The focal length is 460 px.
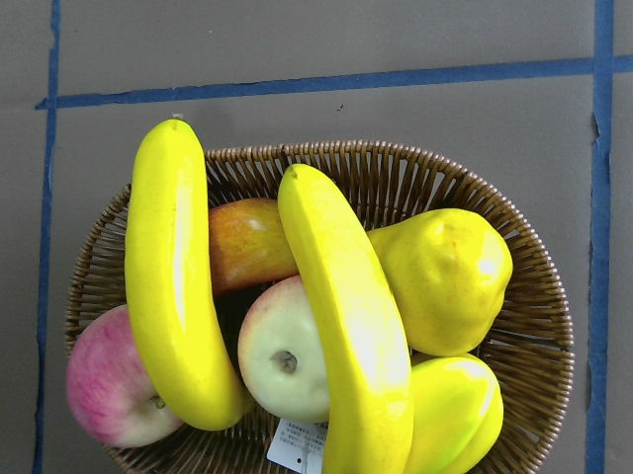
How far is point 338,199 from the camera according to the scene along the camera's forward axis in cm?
23.7

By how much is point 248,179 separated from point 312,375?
0.131 m

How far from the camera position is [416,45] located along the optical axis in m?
0.299

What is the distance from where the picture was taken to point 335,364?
209mm

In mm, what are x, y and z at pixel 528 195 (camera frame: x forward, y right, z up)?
(280, 129, 25)

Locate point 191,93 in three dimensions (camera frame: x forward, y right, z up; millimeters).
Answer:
(341, -94, 106)

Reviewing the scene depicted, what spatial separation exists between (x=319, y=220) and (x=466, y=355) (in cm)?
10.5

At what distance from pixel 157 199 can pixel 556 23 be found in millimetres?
257

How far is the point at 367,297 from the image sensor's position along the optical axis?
212mm

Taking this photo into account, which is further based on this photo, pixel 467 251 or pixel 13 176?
pixel 13 176

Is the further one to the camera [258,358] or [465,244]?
[258,358]

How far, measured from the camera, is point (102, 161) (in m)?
0.360

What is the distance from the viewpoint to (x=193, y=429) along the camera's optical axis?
0.319m

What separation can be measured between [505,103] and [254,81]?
17.0cm

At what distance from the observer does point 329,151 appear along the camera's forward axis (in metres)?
0.267

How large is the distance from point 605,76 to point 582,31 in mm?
31

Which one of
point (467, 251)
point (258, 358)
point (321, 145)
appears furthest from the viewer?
point (321, 145)

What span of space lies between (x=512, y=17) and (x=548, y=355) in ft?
0.670

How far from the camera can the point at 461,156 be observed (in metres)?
0.291

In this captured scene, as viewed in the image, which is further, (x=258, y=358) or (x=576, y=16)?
(x=576, y=16)

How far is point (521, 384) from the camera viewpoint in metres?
0.255

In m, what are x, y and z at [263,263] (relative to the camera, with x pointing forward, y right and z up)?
(0.266, -0.031, -0.016)

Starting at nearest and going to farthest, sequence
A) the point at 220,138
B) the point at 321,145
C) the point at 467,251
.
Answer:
the point at 467,251, the point at 321,145, the point at 220,138
